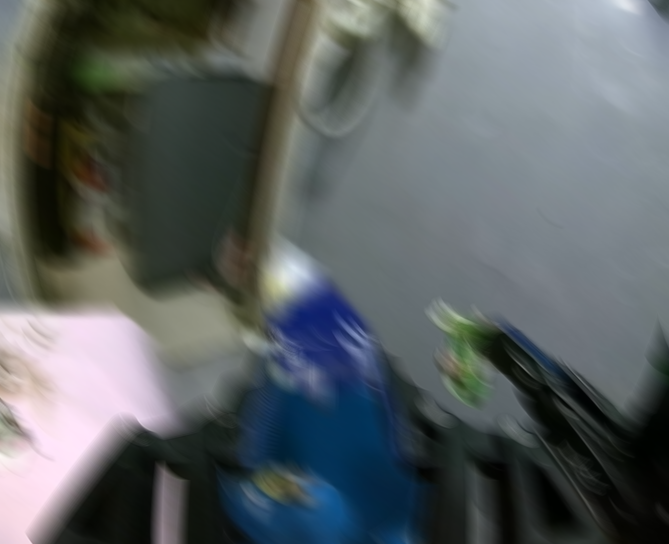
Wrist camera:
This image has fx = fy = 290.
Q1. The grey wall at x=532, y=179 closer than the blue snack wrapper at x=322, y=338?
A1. No.

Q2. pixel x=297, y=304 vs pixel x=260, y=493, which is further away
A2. Pixel x=260, y=493.

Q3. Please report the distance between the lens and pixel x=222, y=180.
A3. 100.2 cm.

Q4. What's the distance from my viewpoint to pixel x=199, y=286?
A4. 115.4 cm.

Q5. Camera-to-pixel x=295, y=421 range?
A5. 40.6 cm.

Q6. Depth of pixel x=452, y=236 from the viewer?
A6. 58.1 cm.

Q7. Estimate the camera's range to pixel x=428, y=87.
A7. 54.3 cm.

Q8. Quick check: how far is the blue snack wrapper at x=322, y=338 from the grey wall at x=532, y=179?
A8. 53.8 cm.

